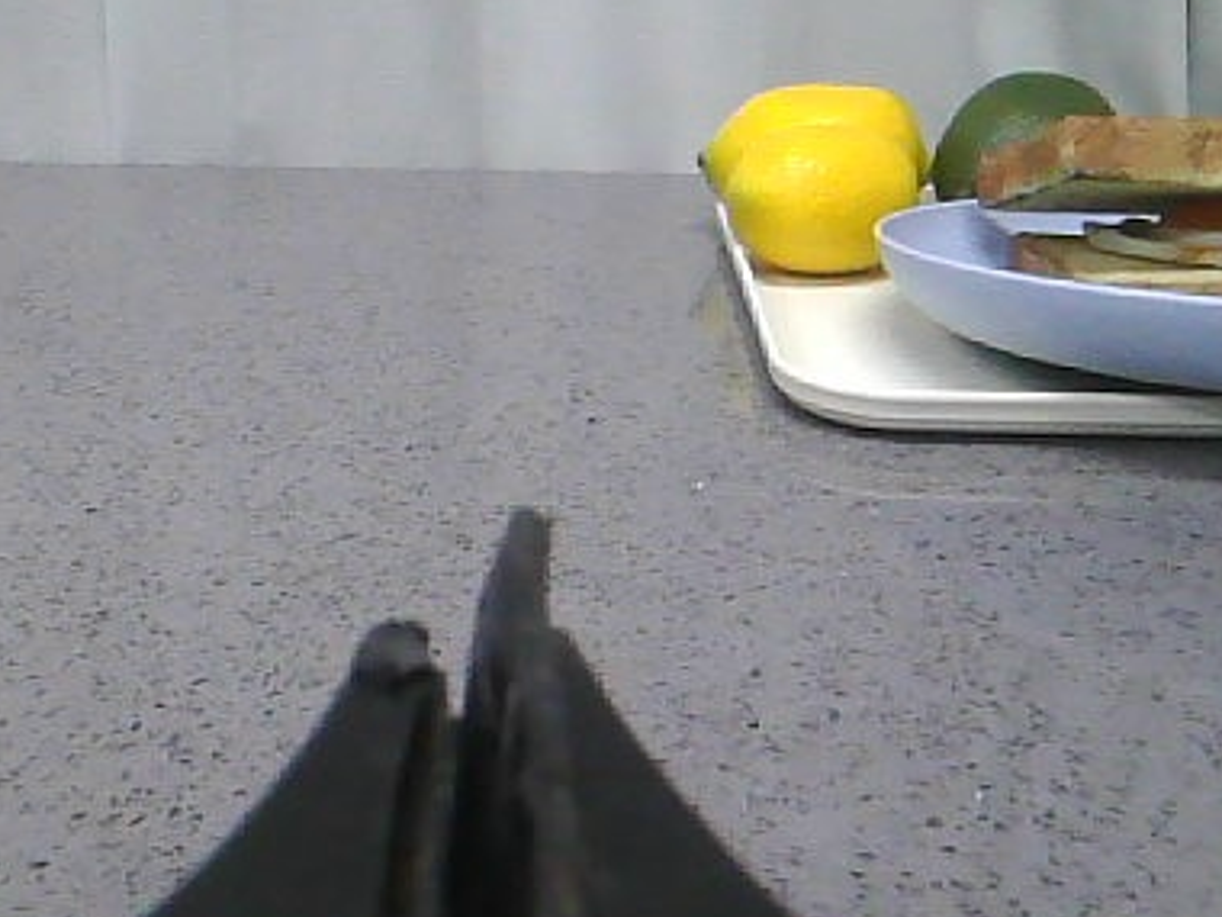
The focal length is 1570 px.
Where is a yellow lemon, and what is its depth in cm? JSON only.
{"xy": [808, 194], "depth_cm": 56.7}
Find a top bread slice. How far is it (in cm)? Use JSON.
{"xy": [1085, 162], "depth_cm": 45.2}
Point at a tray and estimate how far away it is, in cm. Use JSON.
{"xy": [850, 352], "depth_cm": 51.2}
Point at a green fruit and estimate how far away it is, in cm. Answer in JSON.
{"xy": [1008, 111], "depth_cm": 61.9}
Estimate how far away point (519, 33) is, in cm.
76.3
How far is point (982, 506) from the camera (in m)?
0.401
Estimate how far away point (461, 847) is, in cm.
10.6
